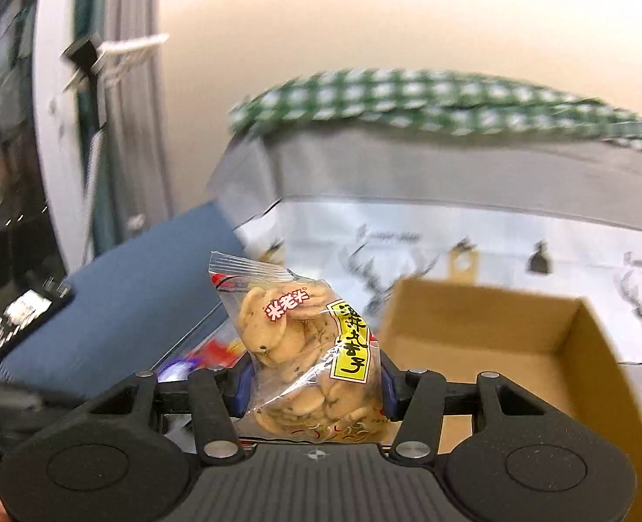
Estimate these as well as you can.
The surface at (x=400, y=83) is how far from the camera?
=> 23.5 in
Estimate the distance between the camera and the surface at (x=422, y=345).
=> 17.6 in
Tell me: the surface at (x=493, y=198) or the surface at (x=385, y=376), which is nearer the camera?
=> the surface at (x=385, y=376)
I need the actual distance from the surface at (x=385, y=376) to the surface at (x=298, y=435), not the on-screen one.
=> 1.5 in
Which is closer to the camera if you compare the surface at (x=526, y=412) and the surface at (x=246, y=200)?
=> the surface at (x=526, y=412)
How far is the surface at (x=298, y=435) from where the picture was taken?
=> 4.1 in
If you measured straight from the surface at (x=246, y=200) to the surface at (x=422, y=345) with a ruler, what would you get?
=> 17.8 in
